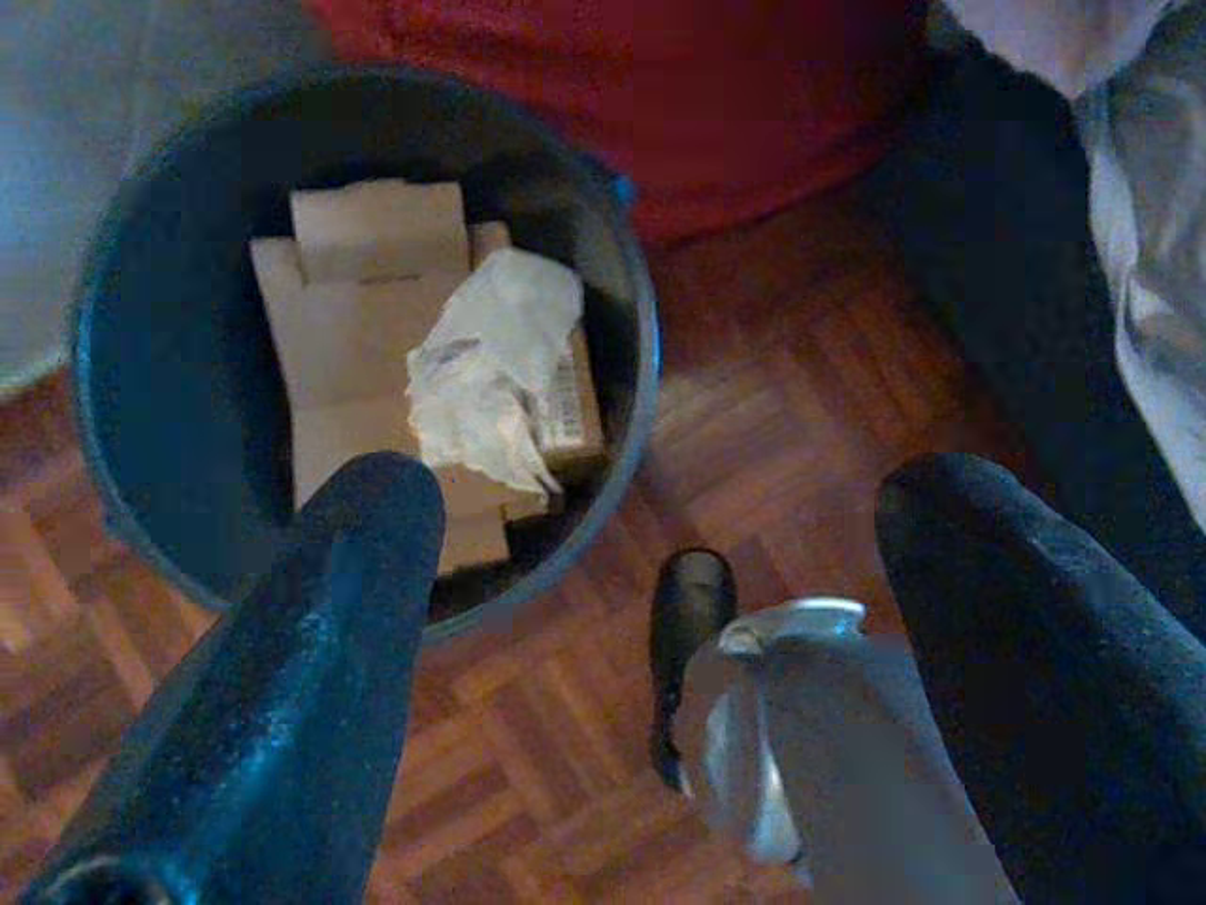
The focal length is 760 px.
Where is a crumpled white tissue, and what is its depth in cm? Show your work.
Position in the image: (496, 368)
Endpoints: (475, 472), (510, 248)
Apparent size = sqrt((510 - 475)^2 + (472 - 248)^2) = 227 px
Real size ≈ 14.9 cm
Distance from the camera = focal length * real size / apparent size = 760 * 14.9 / 227 = 49.9 cm
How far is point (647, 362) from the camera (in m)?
0.408
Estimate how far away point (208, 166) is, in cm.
42.1
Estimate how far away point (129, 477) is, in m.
0.392
